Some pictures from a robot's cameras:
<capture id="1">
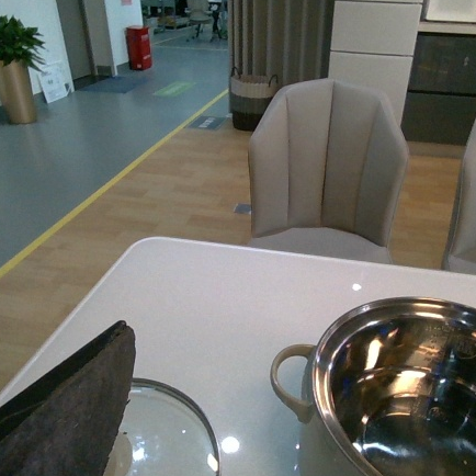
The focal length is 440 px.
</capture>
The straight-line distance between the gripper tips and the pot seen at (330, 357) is 31.3 cm.
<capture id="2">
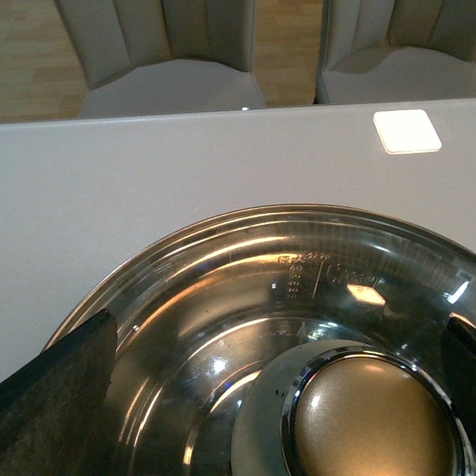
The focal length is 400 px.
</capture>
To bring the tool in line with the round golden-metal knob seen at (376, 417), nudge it right.
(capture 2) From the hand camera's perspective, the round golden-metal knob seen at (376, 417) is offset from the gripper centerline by 1.2 cm down.
